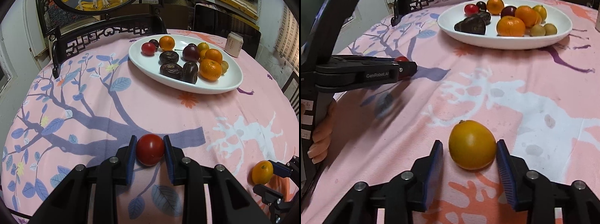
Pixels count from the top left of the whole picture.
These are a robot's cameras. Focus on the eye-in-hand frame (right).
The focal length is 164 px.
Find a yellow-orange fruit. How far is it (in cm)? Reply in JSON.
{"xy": [472, 145], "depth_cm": 11.1}
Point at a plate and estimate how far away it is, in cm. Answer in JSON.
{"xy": [560, 36], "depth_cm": 19.4}
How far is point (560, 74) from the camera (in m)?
0.189
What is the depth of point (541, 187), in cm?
6.8
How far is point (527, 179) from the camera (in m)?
0.074
